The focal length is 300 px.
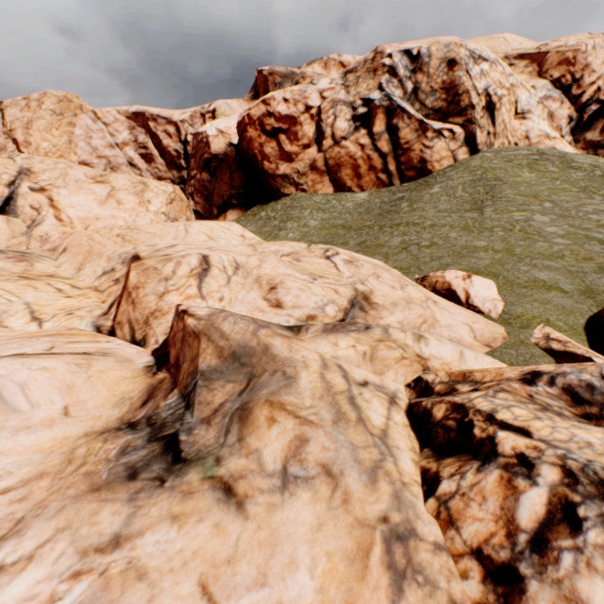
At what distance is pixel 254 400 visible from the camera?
5582 mm

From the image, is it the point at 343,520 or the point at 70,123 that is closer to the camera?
the point at 343,520

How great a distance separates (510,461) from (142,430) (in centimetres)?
616

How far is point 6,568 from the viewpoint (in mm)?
3529

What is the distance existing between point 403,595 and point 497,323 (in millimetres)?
10575

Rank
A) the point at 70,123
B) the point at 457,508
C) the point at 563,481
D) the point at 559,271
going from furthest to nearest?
the point at 70,123 > the point at 559,271 > the point at 457,508 > the point at 563,481

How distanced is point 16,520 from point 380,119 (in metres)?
36.5

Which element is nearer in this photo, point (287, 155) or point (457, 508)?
point (457, 508)

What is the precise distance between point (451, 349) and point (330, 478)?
5.32 meters

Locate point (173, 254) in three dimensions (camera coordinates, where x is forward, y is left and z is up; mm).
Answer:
(12156, 5185, 1918)

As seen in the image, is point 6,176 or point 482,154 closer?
point 6,176

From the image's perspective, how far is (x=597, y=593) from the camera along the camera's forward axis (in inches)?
99.0

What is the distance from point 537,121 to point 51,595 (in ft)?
183

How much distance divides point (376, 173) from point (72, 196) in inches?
1105

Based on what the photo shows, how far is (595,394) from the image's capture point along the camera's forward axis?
486cm

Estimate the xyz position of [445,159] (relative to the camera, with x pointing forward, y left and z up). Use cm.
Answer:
(3198, -1524, 1504)

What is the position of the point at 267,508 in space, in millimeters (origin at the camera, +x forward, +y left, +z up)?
(4062, 463, -2774)

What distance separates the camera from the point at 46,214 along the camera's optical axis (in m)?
23.0

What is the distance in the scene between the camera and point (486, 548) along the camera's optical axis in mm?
3172

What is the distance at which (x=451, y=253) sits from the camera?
17.0 metres

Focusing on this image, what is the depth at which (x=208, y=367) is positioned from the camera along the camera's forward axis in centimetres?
664

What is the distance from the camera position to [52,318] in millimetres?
11062

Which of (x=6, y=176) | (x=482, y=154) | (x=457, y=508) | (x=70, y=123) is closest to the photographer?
(x=457, y=508)
